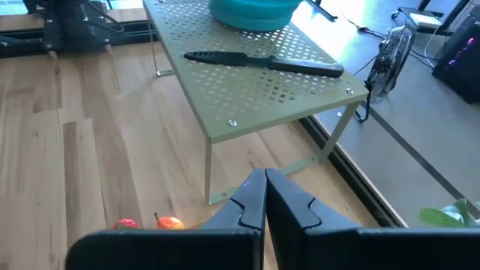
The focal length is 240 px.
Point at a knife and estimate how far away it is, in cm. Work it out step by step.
Position in the image: (312, 67)
Endpoints: (185, 53), (343, 71)
Size in pixels = sqrt((343 - 185)^2 + (71 - 53)^2) = 159 px
True size ≈ 21.4 cm
Depth = focal length * true size / size in pixels = 240 * 21.4 / 159 = 32.3 cm
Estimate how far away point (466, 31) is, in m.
2.20
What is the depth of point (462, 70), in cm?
222.7
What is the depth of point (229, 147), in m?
0.42
